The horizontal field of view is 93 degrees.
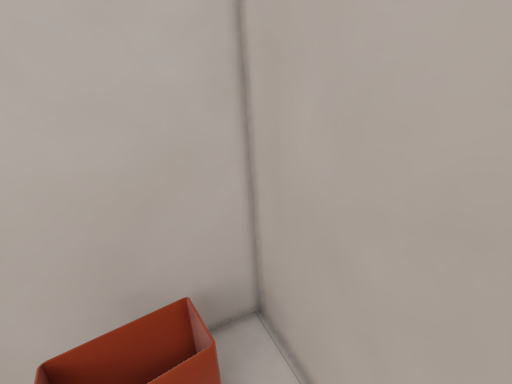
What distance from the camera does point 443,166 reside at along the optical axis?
0.757 feet

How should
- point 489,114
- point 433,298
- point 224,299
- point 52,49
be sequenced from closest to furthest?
point 489,114, point 433,298, point 52,49, point 224,299

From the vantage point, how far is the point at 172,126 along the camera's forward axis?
1.751 ft

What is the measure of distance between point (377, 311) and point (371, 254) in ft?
0.278

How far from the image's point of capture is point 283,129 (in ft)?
1.532

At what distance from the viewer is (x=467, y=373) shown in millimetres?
247

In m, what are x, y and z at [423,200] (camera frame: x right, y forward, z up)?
(0.176, 0.254, -0.009)

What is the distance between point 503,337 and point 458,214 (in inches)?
4.42

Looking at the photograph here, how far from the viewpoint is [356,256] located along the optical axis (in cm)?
35.7

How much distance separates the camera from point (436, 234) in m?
0.249

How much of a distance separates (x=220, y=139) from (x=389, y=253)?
0.434 m

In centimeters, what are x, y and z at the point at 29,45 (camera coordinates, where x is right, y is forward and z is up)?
(-37.9, 40.4, 24.5)

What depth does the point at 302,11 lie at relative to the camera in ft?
1.181

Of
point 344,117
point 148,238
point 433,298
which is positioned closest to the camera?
point 433,298

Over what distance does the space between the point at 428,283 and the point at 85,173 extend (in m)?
0.592

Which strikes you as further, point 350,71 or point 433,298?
point 350,71

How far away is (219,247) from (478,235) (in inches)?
21.76

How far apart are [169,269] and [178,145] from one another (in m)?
0.315

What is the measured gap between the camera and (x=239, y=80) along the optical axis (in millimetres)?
572

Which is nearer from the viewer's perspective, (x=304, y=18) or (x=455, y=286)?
(x=455, y=286)

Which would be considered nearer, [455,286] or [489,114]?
[489,114]

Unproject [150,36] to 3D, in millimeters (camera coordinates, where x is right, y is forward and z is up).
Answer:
(-207, 474, 305)

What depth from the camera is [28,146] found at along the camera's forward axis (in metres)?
0.437
